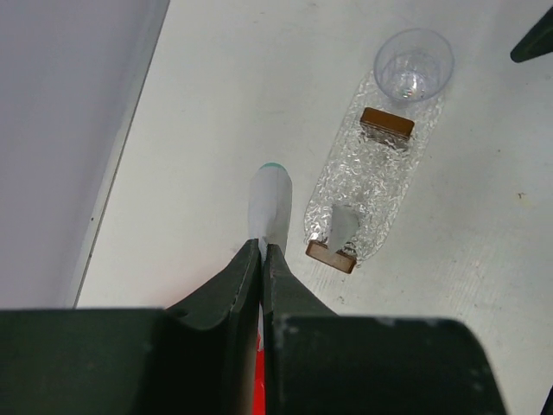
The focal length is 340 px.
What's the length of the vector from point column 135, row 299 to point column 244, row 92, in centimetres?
39.1 cm
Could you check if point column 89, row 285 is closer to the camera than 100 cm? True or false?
true
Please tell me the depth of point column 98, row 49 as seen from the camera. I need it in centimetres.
54.3 cm
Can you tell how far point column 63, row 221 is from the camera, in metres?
0.592 m
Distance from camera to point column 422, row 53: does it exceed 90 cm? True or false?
false
